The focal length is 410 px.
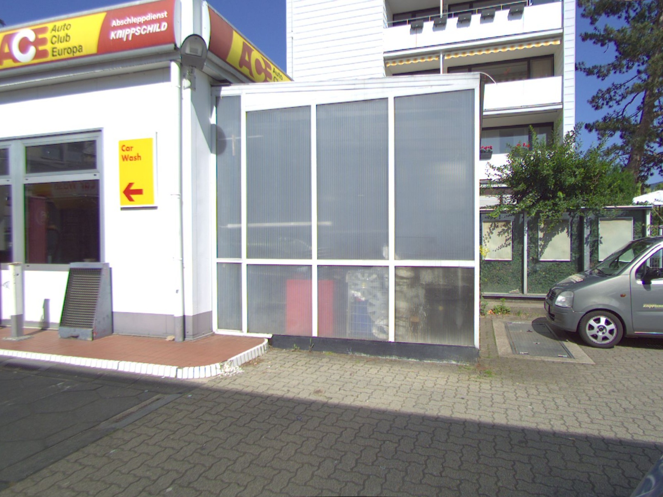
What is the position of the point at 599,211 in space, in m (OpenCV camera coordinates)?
(5.59, -0.74, 8.29)

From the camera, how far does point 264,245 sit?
5731 mm

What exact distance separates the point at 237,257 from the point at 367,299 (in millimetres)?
1942

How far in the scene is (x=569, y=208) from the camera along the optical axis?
8.04 meters

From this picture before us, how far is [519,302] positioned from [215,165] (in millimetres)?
6732

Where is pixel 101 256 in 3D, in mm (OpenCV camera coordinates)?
(-3315, 111, 6127)

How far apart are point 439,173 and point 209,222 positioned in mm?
3258

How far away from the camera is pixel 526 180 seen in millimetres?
8448

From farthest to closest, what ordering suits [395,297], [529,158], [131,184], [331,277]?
[529,158] → [131,184] → [331,277] → [395,297]

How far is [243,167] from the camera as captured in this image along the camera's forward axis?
5770 millimetres

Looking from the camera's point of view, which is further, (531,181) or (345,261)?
(531,181)

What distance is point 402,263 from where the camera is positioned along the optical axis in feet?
16.8

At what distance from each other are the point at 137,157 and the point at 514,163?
6953 mm

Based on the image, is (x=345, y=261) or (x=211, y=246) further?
(x=211, y=246)

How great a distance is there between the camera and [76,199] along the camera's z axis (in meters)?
8.39

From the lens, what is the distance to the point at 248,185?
19.0 feet

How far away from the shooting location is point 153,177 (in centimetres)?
572

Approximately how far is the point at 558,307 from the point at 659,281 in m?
1.32

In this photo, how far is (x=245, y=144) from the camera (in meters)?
5.77

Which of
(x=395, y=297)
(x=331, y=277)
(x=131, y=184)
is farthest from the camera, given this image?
(x=131, y=184)

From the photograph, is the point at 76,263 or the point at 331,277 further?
the point at 76,263

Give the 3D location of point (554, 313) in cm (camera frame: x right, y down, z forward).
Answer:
(349, 98, 626)

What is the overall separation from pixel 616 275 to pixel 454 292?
2.71m
